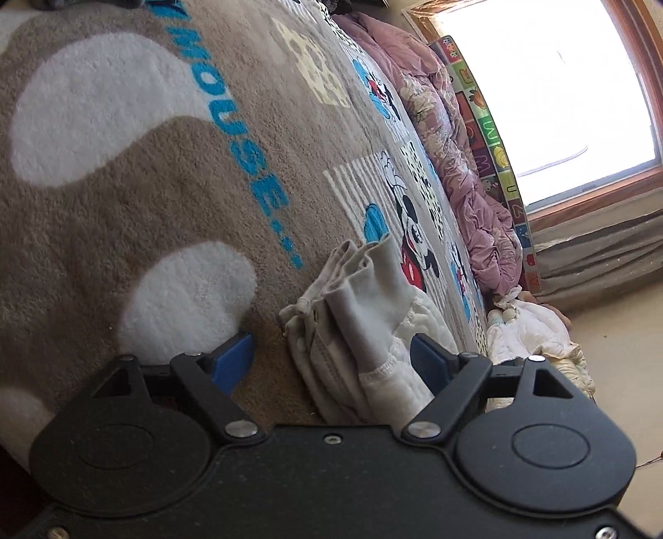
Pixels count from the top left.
If I'm looking through this camera, how far away is the Mickey Mouse blanket near x=165, y=173 (m)? Return JSON.
=> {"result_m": 0.122}
Give the depth of the folded white quilted garment near x=364, y=344 relative to the camera. Measure in m. Return JSON.
=> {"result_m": 0.157}
what depth is the surface at x=261, y=20 at
Measure in m. Return JSON.
=> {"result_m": 0.262}
distance from camera to the surface at x=564, y=160 (m)? Return JSON.
=> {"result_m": 1.378}
camera to the colourful alphabet mat near x=489, y=140 distance pls
Measure in m. Return JSON.
=> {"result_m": 1.499}
Is the surface at x=85, y=223 located more distant from the camera compared to the crumpled pink duvet near x=459, y=166? Return JSON.
=> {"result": false}
Can you tell me whether the surface at x=400, y=253 or the surface at x=567, y=338 is closer to the camera? Return JSON.
=> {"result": "surface at x=400, y=253"}
Could you check which is nearer to the camera, the surface at x=200, y=288 or the surface at x=417, y=41? Return JSON.
=> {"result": "surface at x=200, y=288"}
